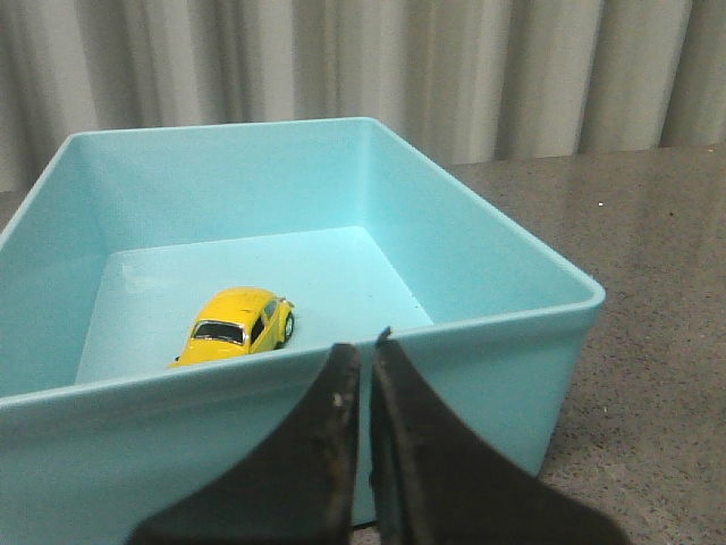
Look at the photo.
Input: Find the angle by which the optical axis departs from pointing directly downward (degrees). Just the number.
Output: 61
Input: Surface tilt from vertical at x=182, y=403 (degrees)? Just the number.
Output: 3
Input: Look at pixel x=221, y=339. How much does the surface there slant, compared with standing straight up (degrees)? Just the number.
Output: 64
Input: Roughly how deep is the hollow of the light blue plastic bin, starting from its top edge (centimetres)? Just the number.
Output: 10
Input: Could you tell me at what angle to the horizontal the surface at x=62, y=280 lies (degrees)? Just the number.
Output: 87
